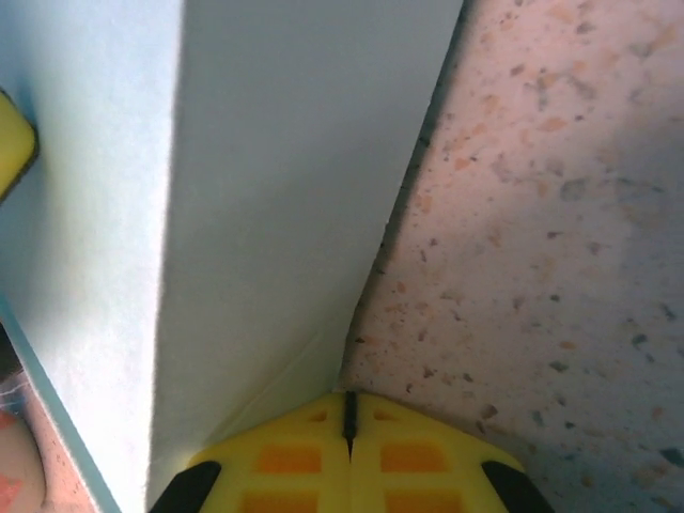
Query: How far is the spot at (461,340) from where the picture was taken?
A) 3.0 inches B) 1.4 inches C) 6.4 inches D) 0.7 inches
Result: A
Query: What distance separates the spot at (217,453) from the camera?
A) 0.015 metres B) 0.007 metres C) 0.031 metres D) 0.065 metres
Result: D
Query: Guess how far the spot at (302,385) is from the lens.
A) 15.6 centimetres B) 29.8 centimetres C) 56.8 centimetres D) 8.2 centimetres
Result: D
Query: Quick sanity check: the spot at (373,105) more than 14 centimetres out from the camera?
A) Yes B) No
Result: B
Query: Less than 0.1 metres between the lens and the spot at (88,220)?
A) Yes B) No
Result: A
